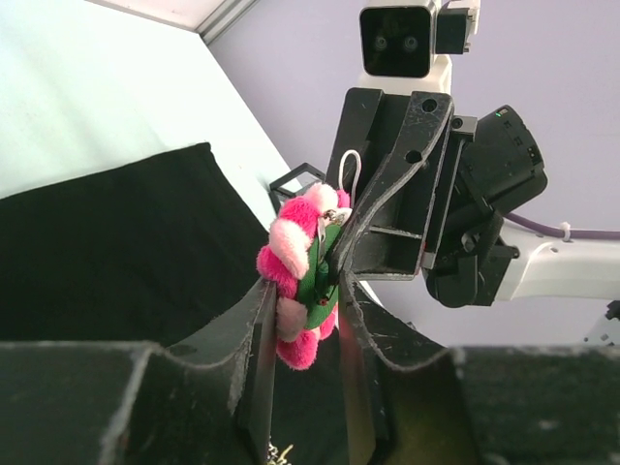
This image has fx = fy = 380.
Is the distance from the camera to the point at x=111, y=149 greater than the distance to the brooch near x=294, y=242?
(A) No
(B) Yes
B
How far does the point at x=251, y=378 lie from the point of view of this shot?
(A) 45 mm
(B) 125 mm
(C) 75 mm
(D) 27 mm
C
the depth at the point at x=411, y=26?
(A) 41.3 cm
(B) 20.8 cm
B
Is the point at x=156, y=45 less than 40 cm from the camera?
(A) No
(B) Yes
A
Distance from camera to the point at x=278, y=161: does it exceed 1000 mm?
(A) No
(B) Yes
A
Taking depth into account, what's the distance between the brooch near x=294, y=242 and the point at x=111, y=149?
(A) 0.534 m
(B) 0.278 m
B
